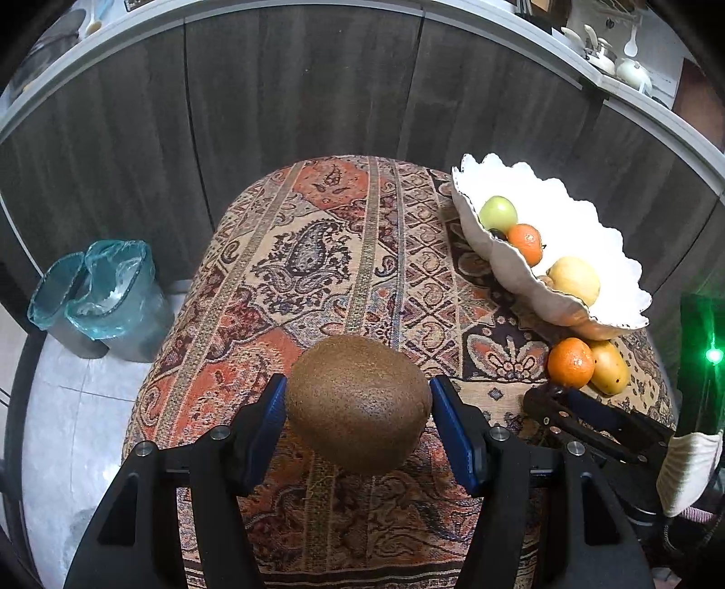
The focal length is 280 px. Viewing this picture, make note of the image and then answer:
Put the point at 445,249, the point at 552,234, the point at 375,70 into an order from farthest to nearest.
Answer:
the point at 375,70 → the point at 552,234 → the point at 445,249

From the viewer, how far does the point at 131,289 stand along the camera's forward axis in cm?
45.9

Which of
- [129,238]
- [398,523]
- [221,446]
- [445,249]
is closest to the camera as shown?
[221,446]

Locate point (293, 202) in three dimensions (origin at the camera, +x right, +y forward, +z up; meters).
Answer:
(-0.073, 0.285, 0.117)

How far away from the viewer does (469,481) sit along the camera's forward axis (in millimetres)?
60

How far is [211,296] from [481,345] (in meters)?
0.217

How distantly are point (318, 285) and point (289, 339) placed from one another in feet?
0.174

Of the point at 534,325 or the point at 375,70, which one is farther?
the point at 375,70

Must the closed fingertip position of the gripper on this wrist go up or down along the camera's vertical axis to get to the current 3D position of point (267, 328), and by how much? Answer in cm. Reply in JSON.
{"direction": "up", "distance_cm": 2.1}

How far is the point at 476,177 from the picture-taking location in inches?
11.61

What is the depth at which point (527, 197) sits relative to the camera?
32.6 centimetres

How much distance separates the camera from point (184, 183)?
0.460 m

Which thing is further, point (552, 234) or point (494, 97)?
point (494, 97)

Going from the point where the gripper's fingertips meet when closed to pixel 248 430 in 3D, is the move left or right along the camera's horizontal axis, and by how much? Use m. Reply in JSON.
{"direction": "left", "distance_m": 0.033}

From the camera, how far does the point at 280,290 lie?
210 millimetres

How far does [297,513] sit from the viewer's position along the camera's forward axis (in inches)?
4.74

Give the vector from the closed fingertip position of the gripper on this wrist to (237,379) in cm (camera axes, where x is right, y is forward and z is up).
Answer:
(-7.8, 3.3, -1.1)

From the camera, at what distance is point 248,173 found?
18.92 inches

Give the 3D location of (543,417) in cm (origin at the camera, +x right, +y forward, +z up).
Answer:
(11.9, 14.1, -7.0)

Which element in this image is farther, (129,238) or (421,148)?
(129,238)

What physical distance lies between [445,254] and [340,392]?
0.215 meters

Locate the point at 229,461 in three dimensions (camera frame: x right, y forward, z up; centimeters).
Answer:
(-3.7, 6.3, -4.3)

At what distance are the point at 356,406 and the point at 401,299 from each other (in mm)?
143

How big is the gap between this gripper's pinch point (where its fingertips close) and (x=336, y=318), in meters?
0.079

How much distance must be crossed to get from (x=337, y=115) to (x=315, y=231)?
1.024 feet

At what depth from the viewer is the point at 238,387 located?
160 mm

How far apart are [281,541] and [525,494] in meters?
0.133
